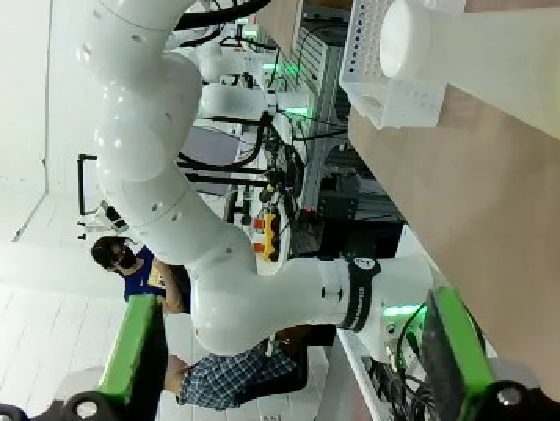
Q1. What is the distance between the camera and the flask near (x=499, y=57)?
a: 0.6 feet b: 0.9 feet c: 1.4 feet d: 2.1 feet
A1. b

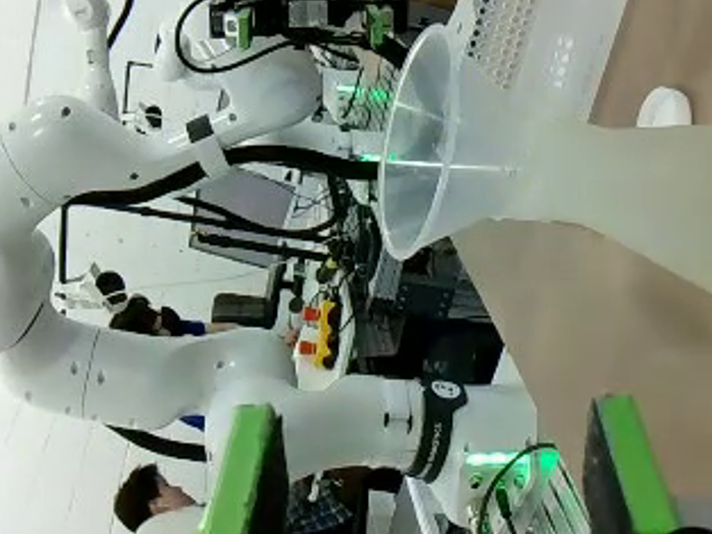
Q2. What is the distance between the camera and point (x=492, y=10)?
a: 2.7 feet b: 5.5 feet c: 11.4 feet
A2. a

